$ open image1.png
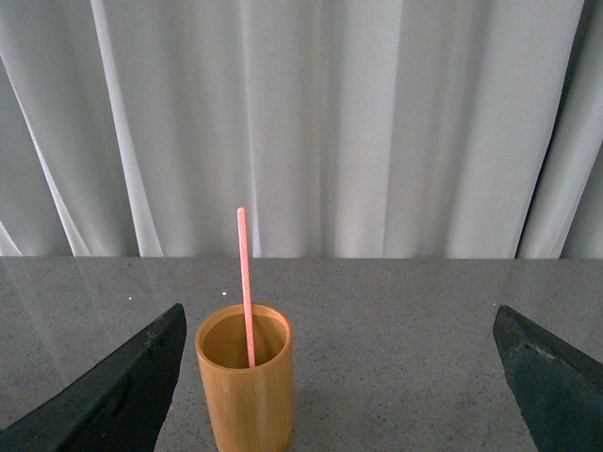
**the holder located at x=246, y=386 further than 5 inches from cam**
yes

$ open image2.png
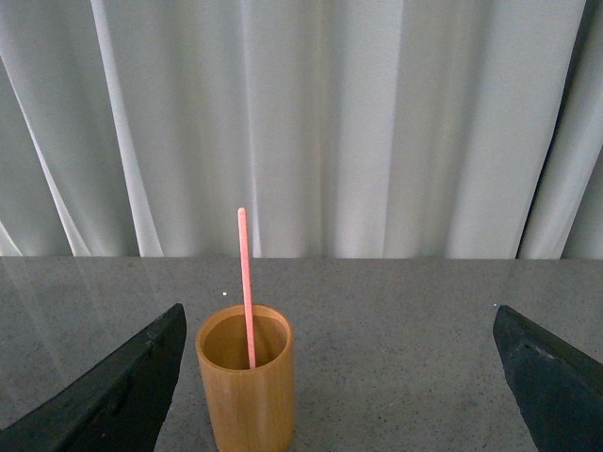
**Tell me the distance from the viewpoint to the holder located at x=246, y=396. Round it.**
12 inches

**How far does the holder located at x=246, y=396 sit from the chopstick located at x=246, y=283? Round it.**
4 inches

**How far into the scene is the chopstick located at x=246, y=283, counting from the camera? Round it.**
13 inches

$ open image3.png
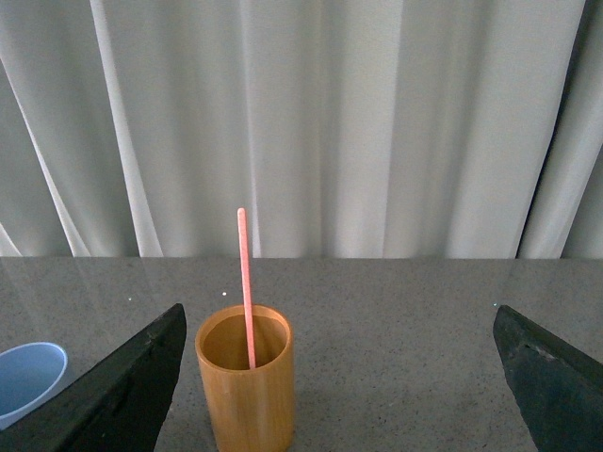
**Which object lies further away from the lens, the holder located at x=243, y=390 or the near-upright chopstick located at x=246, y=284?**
the near-upright chopstick

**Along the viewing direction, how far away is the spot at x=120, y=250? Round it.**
26 inches

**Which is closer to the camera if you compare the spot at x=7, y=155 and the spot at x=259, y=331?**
the spot at x=259, y=331

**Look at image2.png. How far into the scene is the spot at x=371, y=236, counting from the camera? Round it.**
25 inches

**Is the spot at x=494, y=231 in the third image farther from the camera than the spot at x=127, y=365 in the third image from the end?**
yes

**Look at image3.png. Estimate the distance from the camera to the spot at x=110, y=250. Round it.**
26 inches

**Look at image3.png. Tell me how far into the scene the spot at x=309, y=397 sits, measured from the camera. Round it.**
16 inches

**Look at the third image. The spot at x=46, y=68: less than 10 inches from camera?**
no

